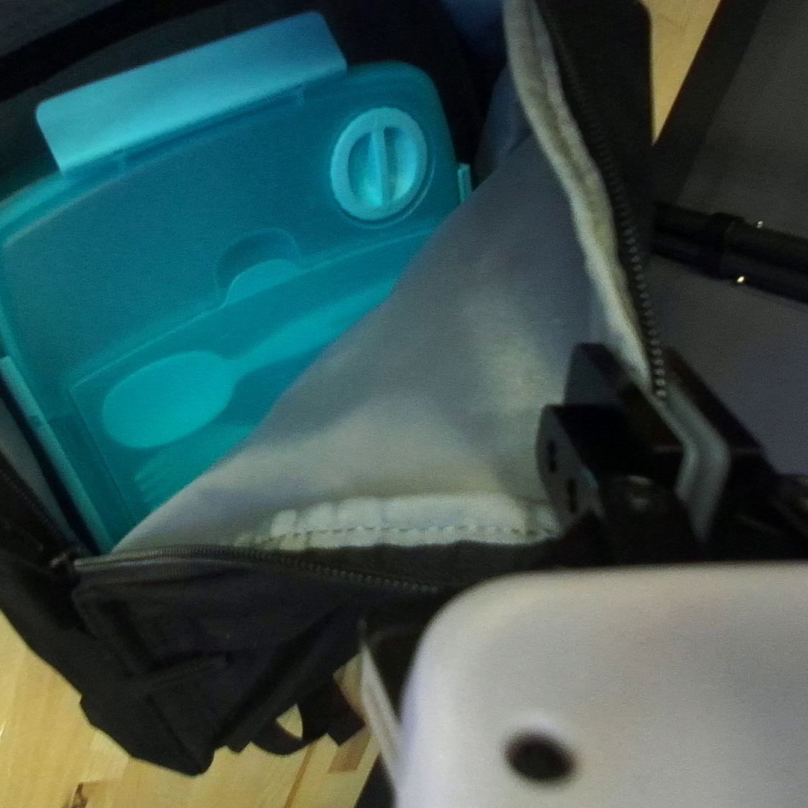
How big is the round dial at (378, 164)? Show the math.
Real size: about 4.2 cm
Endpoints: (378, 108), (378, 220)
Size in pixels = 220 - 108 = 112 px
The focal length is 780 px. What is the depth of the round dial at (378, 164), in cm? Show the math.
Distance from the camera = focal length * real size / size in pixels = 780 * 4.2 / 112 = 29.2 cm
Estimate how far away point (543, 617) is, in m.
0.075
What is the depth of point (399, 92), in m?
0.298
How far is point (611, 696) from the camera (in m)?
0.068
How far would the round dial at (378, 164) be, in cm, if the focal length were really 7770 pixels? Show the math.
Distance from the camera = focal length * real size / size in pixels = 7770 * 4.2 / 112 = 291.4 cm
